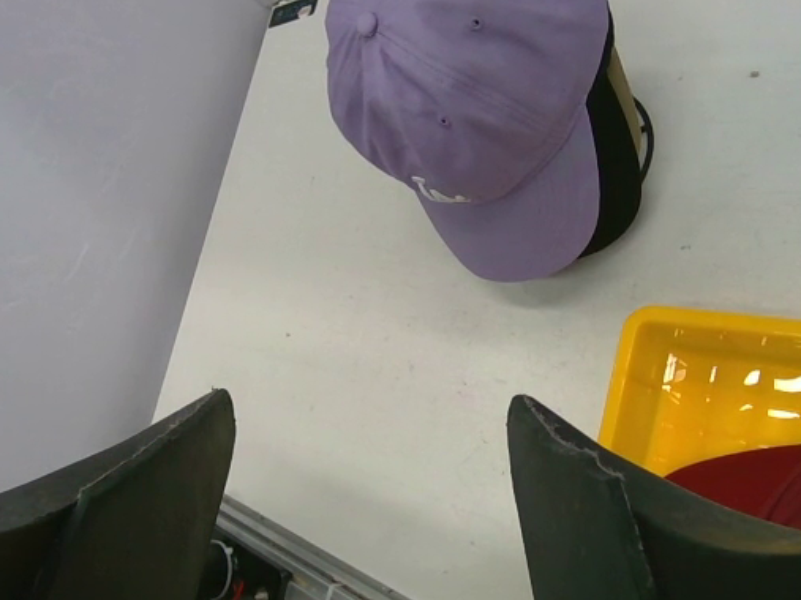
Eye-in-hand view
Q1. Would a leftward sideways sweep of the gripper, in the camera's view, be the direction that could clip the lavender hat?
A1. no

Q2. Suppose a hand presses on the camera-view left side of the lavender hat and shoves it sideways; will the lavender hat go away from the gripper or toward the gripper?
A2. away from the gripper

